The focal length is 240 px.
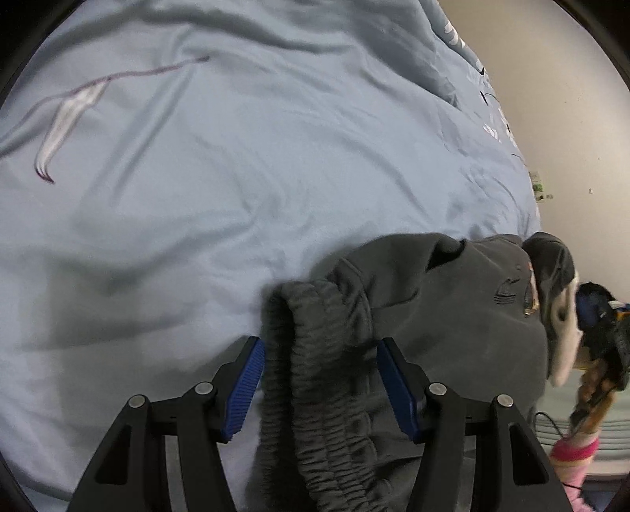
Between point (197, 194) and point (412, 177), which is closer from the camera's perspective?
point (197, 194)

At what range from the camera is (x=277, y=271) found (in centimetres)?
12.7

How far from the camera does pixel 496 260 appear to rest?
6.73 inches

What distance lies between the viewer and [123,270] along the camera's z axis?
0.276 ft

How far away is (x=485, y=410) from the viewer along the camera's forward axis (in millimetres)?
62

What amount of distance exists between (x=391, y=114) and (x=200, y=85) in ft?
0.56

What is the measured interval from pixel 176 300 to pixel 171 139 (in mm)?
83

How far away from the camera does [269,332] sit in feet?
0.40

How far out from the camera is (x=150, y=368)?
0.291 ft

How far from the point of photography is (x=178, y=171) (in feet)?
0.32

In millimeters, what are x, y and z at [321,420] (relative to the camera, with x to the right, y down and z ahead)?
(1, 76, 112)

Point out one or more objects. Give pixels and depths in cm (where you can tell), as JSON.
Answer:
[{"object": "light blue bedsheet", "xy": [236, 177], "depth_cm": 11.6}, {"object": "beige wall", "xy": [571, 118]}]

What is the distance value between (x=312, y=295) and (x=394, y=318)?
0.174ft

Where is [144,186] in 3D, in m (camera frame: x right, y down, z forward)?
(-0.084, -0.043, 0.089)

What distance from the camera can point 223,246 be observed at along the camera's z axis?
11.2 cm

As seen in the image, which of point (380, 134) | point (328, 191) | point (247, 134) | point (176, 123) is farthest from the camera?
point (380, 134)

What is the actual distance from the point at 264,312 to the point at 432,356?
11.1cm

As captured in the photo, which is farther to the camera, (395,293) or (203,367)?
(395,293)
